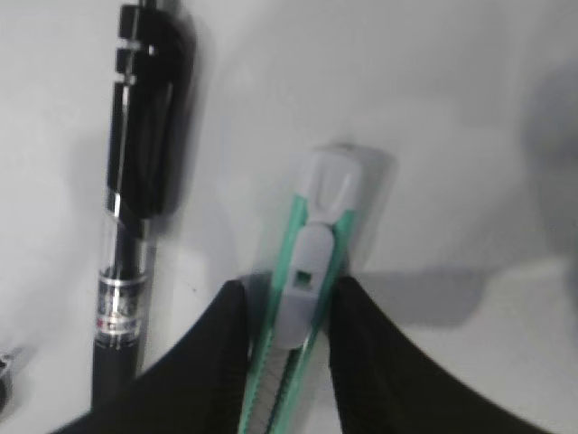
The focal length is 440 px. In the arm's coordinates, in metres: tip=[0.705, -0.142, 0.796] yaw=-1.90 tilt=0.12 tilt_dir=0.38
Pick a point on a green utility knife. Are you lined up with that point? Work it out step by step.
Green utility knife: at (302, 308)
Going straight down, the gripper lands at: (286, 293)
Gap right in the image: about 0.005 m
Gap up in the image: about 0.005 m, ignoring height (the point only appears below the landing spot because of the viewpoint)
Image right, in the arm's axes = (cos(yaw), sin(yaw)) = (cos(-1.90), sin(-1.90)) = (-0.323, -0.946)
Image up, in the arm's axes = (-sin(yaw), cos(yaw)) = (0.946, -0.323)
Move = gap right * image right + gap up * image up = 0.005 * (-0.323, -0.946) + 0.005 * (0.946, -0.323) = (0.003, -0.006) m
Target = tip + move = (0.705, -0.142) + (0.003, -0.006) = (0.708, -0.148) m
Length of the move = sqrt(0.003^2 + (-0.006)^2) = 0.007 m
Lined up (within 0.02 m)? 0.007 < 0.02, so yes
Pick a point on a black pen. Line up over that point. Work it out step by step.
Black pen: at (135, 207)
Going straight down, the gripper lands at: (286, 293)
Gap right in the image: about -0.036 m
Gap up in the image: about 0.027 m
Image right, in the arm's axes = (cos(yaw), sin(yaw)) = (cos(-1.90), sin(-1.90)) = (-0.323, -0.946)
Image up, in the arm's axes = (-sin(yaw), cos(yaw)) = (0.946, -0.323)
Move = gap right * image right + gap up * image up = -0.036 * (-0.323, -0.946) + 0.027 * (0.946, -0.323) = (0.037, 0.025) m
Target = tip + move = (0.705, -0.142) + (0.037, 0.025) = (0.742, -0.117) m
Length of the move = sqrt(0.037^2 + 0.025^2) = 0.045 m
Lined up before the move (within 0.02 m)? 0.045 >= 0.02, so no
